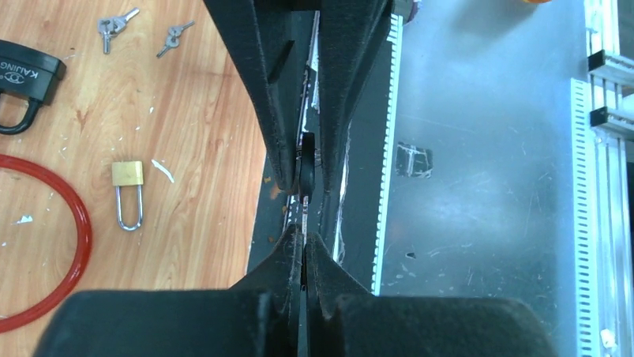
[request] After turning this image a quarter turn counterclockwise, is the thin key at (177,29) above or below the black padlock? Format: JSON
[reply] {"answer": "above"}
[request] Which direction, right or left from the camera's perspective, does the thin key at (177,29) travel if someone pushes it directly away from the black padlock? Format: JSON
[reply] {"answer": "right"}
